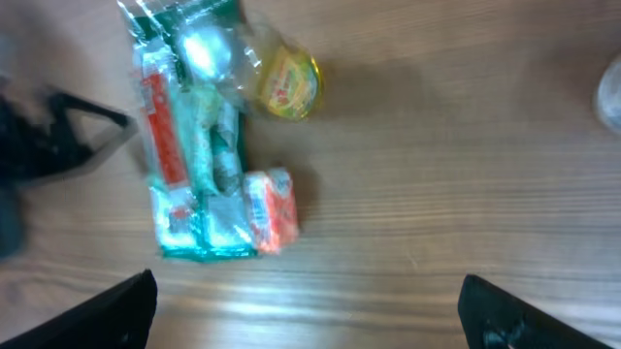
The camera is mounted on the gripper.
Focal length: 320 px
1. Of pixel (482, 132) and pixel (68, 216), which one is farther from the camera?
Pixel (68, 216) is further away.
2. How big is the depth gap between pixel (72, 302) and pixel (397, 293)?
It's 158 mm deeper.
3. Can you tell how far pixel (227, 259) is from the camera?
Its depth is about 354 mm.
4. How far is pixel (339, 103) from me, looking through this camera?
Roughly 313 mm.
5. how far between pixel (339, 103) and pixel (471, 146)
Straight line: 128 mm.
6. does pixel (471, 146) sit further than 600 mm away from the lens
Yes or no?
No
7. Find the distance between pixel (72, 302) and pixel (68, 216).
roughly 136 mm
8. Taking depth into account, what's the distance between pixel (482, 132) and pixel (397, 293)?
Close to 175 mm.
